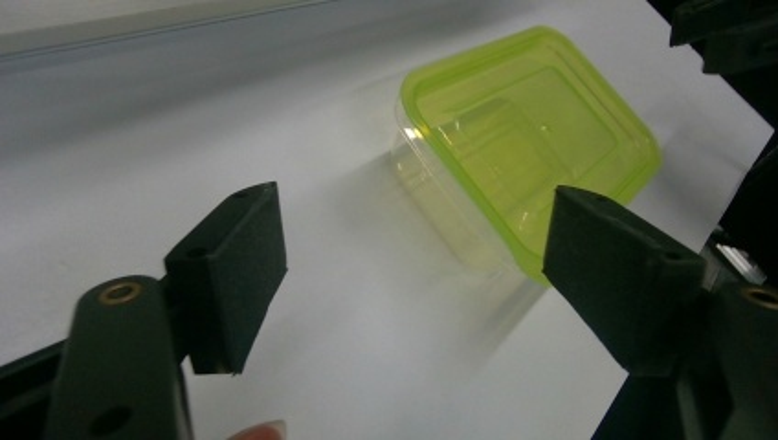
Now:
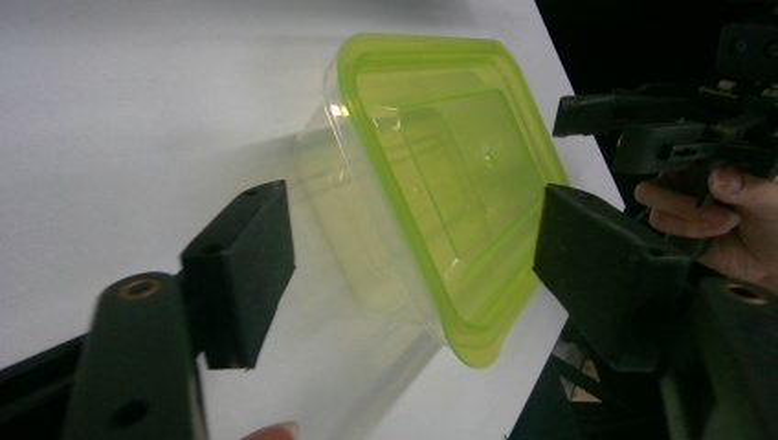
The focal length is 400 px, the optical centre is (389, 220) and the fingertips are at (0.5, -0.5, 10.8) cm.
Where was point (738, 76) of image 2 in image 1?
out of view
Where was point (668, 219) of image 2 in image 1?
out of view
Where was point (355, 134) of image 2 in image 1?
[426, 143]
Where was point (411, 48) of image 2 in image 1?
[456, 66]
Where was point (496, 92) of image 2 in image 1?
[550, 68]
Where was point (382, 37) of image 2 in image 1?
[430, 67]
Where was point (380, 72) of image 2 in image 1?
[439, 88]
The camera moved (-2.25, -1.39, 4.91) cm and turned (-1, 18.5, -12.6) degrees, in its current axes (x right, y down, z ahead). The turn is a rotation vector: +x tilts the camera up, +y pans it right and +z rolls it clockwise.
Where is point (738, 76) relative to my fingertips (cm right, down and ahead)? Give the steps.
In image 1: out of view, so can't triangulate
Depth ≈ 24.2 cm
Right of the camera ≈ 21.4 cm
Down from the camera ≈ -8.8 cm
Offset = (right, down, depth) - fingertips = (21.4, -8.8, 24.2) - (0.5, -0.5, 10.8) = (20.9, -8.3, 13.4) cm
Between the fingers? no
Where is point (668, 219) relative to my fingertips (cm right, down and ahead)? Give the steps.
In image 1: out of view, so can't triangulate
Depth ≈ 25.6 cm
Right of the camera ≈ 18.1 cm
Down from the camera ≈ -0.1 cm
Offset = (right, down, depth) - fingertips = (18.1, -0.1, 25.6) - (0.5, -0.5, 10.8) = (17.6, 0.4, 14.8) cm
Between the fingers? no
